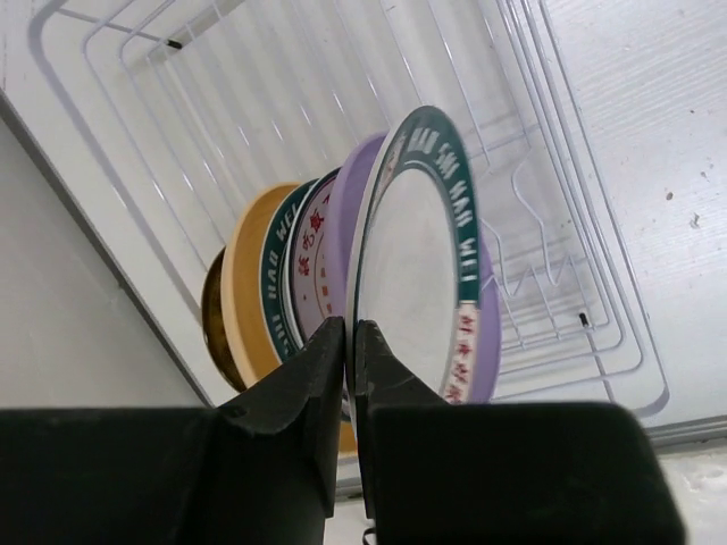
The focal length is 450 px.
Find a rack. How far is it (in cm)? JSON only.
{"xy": [545, 273], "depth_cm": 37.8}
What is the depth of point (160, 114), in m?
0.422
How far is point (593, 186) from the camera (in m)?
0.341
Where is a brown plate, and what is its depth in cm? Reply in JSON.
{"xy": [214, 324], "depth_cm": 33.1}
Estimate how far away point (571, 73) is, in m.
0.315
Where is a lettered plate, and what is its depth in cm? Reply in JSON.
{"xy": [415, 250], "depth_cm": 21.2}
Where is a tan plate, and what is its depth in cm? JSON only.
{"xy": [248, 284], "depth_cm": 25.5}
